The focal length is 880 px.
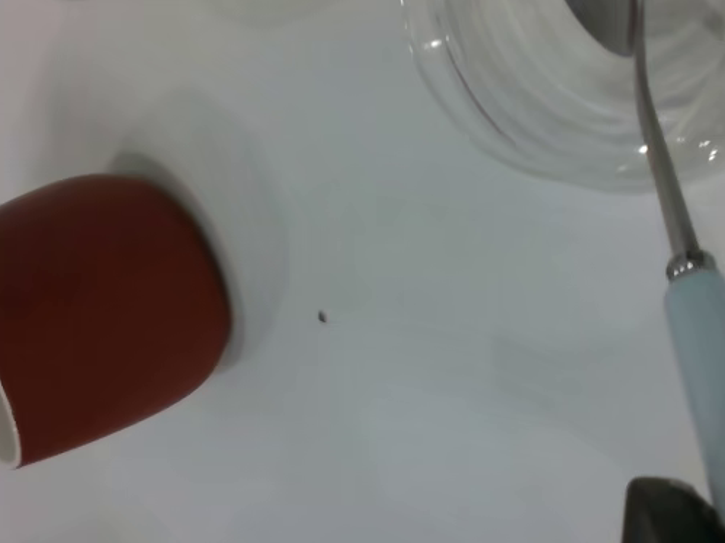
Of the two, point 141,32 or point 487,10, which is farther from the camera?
point 141,32

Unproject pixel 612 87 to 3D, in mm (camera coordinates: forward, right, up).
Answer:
(187, 52, 38)

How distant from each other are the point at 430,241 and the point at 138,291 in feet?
0.365

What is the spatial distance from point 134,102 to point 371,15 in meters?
0.130

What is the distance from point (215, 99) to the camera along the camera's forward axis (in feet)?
0.950

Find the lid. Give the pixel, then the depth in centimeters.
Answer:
(523, 108), 20.5 centimeters

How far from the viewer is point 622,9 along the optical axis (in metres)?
0.179

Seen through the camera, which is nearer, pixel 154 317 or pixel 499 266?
pixel 499 266

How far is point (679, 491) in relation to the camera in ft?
0.384

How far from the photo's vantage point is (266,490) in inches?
14.77

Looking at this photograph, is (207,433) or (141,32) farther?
(207,433)

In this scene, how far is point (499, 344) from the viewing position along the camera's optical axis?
240 mm

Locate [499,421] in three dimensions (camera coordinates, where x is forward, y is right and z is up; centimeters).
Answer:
(25.2, 3.9, -4.3)

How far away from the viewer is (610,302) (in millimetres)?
208

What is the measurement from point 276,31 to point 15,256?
11.2 centimetres

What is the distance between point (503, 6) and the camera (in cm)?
19.8

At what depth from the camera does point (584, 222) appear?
205 mm

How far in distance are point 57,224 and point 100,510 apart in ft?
0.991
